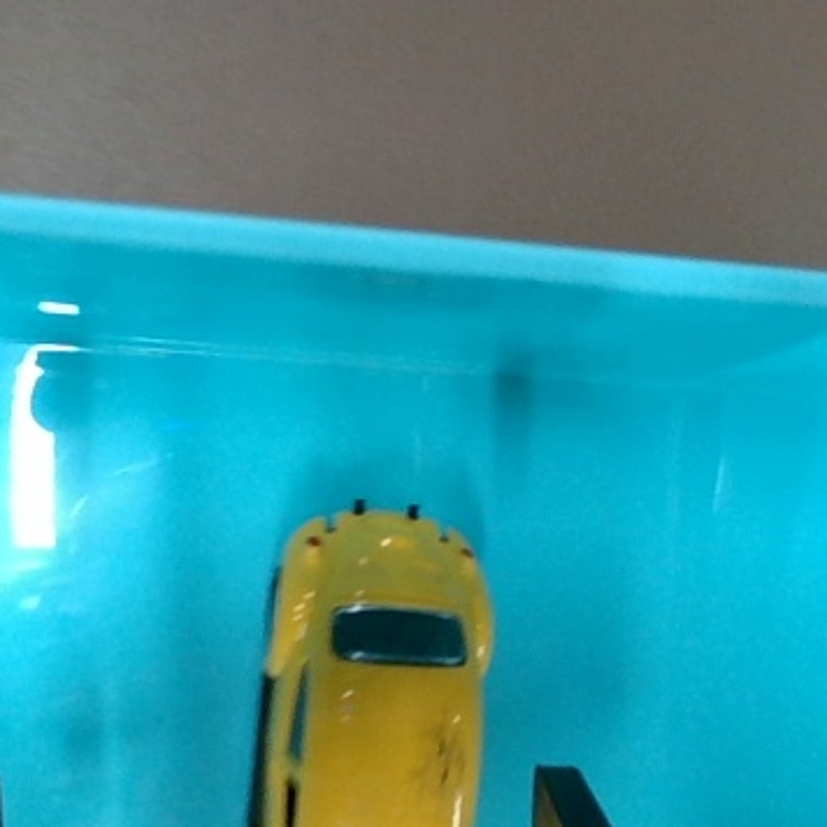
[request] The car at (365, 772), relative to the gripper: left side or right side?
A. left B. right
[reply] B. right
